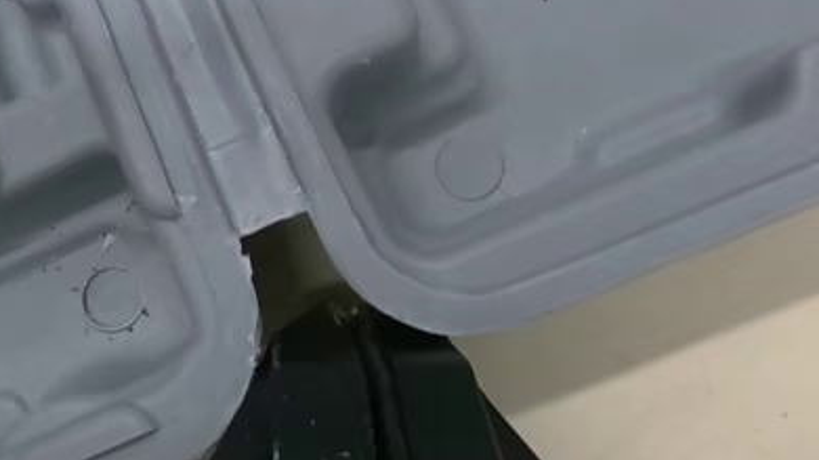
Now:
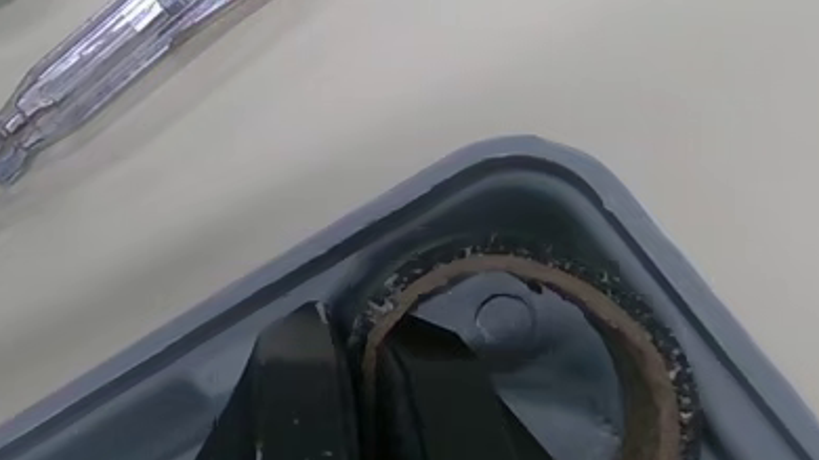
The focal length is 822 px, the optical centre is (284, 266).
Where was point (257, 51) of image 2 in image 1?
out of view
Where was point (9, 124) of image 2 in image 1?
out of view
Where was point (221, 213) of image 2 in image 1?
out of view
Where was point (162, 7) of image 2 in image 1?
out of view
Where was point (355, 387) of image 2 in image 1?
on the gripper
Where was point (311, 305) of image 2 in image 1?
moved
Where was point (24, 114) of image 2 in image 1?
out of view
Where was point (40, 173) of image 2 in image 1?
out of view
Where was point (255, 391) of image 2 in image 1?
on the gripper
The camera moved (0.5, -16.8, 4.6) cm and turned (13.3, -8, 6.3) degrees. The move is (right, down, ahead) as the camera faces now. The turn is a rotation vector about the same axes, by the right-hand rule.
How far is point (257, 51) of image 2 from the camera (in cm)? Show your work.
Match in image 1: out of view, so can't triangulate
Depth by eye ~ 14.3 cm
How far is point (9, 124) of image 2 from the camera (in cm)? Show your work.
Match in image 1: out of view, so can't triangulate
Depth by eye ~ 14.6 cm
